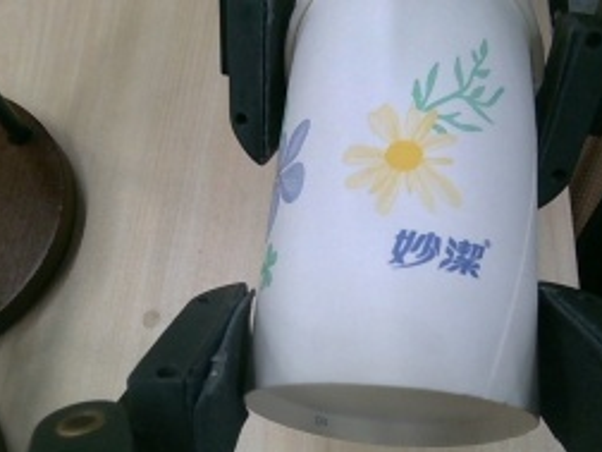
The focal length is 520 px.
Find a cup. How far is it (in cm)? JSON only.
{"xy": [400, 300], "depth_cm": 6.7}
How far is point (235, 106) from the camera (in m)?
0.12
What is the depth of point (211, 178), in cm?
19.6
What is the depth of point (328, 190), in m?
0.07
